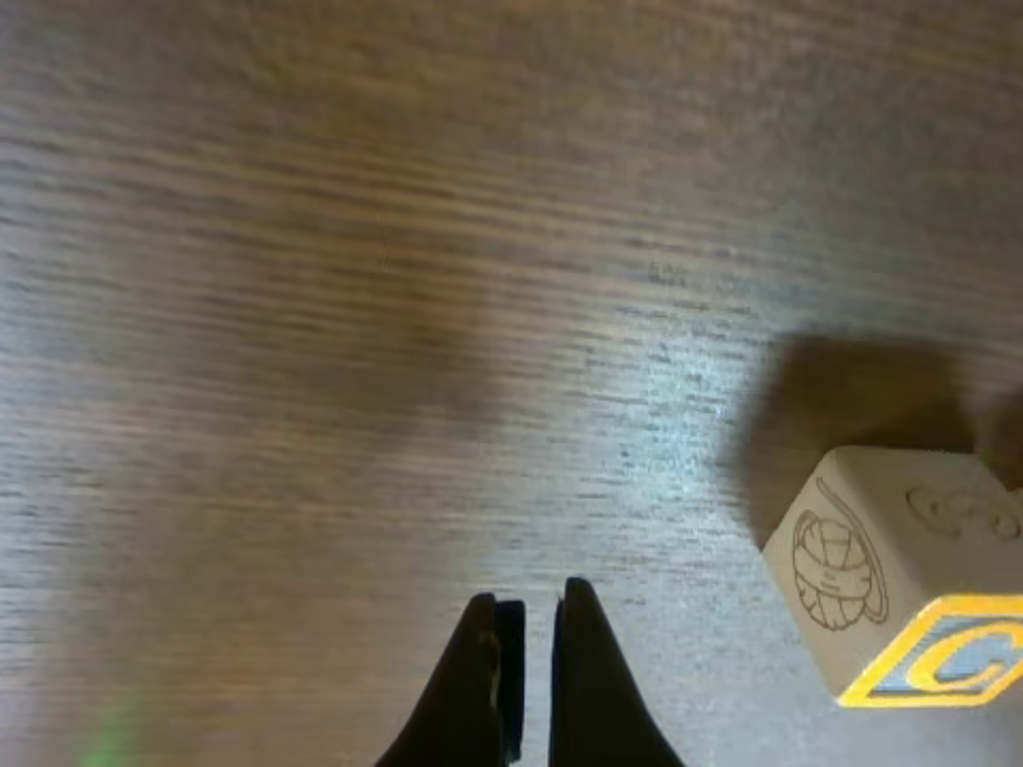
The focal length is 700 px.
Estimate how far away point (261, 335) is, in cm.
9.2
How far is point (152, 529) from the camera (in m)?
0.111
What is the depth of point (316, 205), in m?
0.083
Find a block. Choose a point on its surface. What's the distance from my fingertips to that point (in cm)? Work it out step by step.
Where the fingertips would meet: at (505, 630), depth ≈ 9.5 cm
Block: at (930, 606), depth ≈ 9.7 cm
Forward = object depth − fingertip depth = 9.7 − 9.5 = 0.2 cm
Right of the fingertips ≈ 6.0 cm
Down from the fingertips ≈ -0.2 cm
Straight-line distance = √(forward² + right² + down²) = √(0.2² + 6.0² + (-0.2)²) = 6.0 cm
